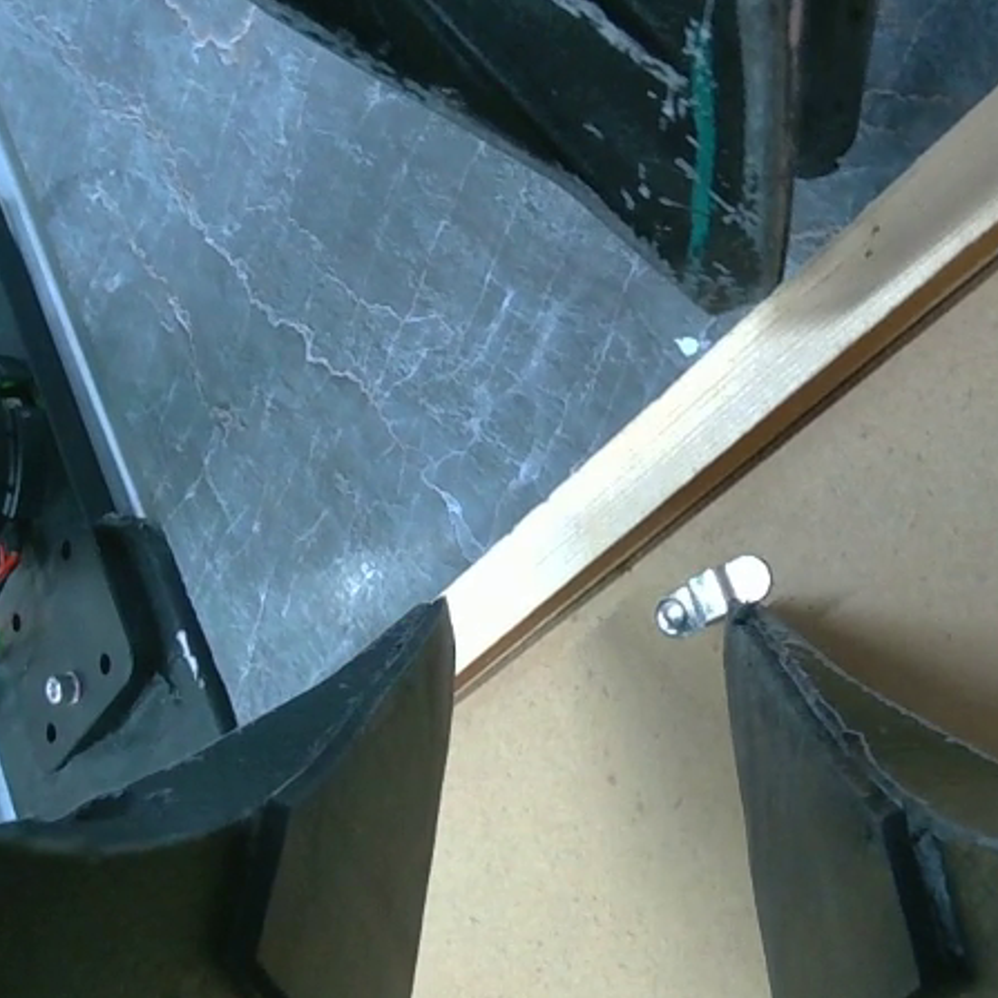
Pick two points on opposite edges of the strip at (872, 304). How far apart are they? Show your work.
Real span: about 1.6 cm
Edges: (826, 249), (899, 336)
Span in pixels = sqrt((899 - 826)^2 + (336 - 249)^2) = 114 px
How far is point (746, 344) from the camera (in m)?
0.144
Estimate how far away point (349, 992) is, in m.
0.085
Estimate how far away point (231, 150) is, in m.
0.257
